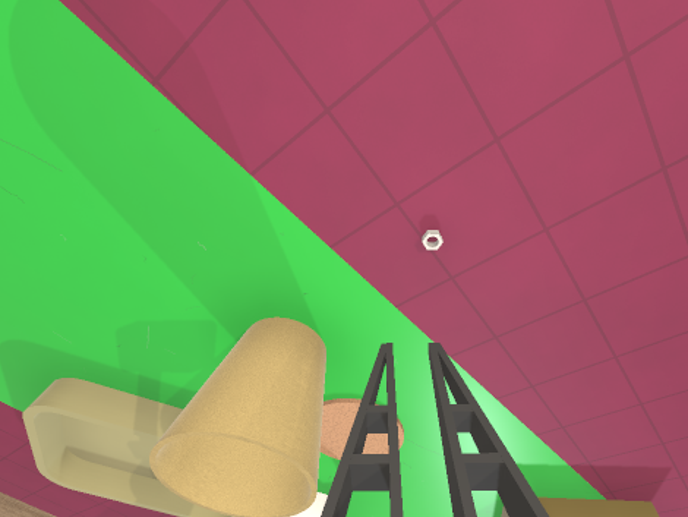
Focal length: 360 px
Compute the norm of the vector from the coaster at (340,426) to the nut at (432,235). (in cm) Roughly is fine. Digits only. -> 19
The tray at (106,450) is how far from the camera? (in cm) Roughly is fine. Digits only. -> 37
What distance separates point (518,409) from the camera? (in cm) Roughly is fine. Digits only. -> 26
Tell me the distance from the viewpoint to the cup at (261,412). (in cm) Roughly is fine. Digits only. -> 17
